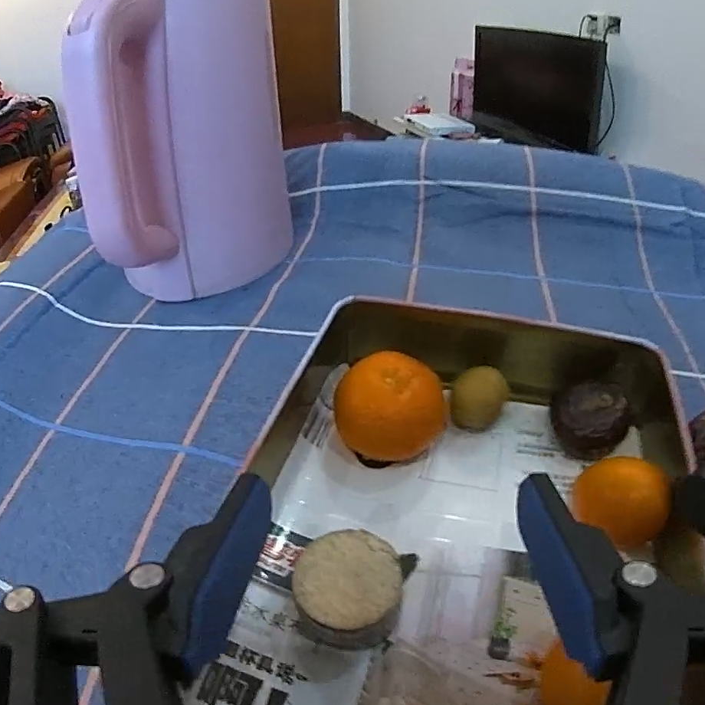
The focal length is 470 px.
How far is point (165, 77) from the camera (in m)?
0.203
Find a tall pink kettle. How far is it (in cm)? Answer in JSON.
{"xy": [176, 138], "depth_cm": 22.9}
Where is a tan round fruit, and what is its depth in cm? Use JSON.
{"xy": [346, 578], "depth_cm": 12.6}
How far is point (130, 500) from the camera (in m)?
0.173
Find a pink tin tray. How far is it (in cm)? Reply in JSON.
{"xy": [502, 337], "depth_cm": 20.5}
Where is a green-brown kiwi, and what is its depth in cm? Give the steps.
Position in the image: (480, 387)
Edges: (479, 366), (479, 431)
Apparent span = 431 - 366 = 65 px
Physical span ≈ 2.9 cm
Distance = focal length × physical span / apparent span = 470 × 2.9 / 65 = 21.0 cm
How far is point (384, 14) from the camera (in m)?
2.753
